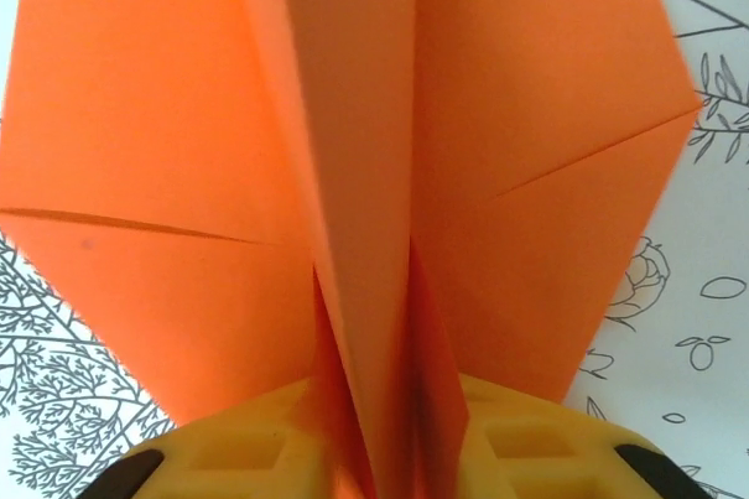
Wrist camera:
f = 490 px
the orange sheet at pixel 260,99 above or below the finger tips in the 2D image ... above
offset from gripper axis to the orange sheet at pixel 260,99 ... left by 2.3 centimetres; up by 5.3 centimetres
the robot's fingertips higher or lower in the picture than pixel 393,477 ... higher
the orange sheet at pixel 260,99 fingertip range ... 6.0 centimetres
